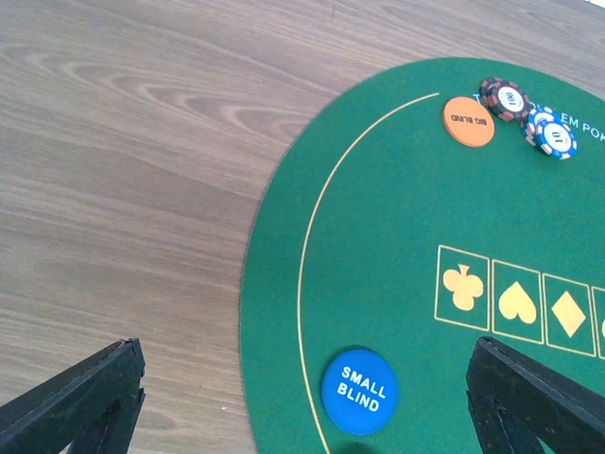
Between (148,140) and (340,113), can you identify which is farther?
(340,113)

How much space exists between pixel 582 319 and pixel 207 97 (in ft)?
1.087

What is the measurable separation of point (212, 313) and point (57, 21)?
9.56 inches

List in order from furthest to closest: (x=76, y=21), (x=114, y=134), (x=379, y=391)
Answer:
(x=76, y=21) → (x=114, y=134) → (x=379, y=391)

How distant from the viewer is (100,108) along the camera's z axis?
0.833ft

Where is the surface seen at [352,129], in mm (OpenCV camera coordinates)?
(40, -80, 292)

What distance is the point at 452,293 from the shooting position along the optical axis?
0.264 meters

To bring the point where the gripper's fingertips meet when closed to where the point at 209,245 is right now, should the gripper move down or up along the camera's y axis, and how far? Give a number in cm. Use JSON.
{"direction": "up", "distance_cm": 2.5}

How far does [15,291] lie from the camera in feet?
0.678

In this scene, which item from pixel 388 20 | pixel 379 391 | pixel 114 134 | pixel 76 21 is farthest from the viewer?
pixel 388 20

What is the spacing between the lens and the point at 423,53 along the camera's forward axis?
342mm

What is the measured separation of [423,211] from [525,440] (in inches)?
8.49

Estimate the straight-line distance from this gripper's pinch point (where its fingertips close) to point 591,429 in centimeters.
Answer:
5.8

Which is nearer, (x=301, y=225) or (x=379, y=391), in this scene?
(x=379, y=391)

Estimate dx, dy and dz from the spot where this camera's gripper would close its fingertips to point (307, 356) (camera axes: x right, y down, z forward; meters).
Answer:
(0.003, 0.043, 0.133)

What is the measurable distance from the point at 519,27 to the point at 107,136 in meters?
0.415

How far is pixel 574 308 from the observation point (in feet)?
0.930

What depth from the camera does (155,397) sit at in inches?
8.06

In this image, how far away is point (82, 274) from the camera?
0.217 m

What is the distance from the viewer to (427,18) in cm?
35.9

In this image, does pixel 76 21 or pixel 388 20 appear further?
pixel 388 20

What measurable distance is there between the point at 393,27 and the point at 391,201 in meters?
0.182

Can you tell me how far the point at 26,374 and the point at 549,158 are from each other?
0.418 meters

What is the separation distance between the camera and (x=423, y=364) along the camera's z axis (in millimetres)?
242

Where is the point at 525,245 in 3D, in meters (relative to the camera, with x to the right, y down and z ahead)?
(0.178, 0.011, 0.293)

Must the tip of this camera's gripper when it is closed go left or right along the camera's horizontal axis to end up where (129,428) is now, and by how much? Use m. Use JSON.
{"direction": "left", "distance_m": 0.042}

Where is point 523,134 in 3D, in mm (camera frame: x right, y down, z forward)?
(201, -87, 332)
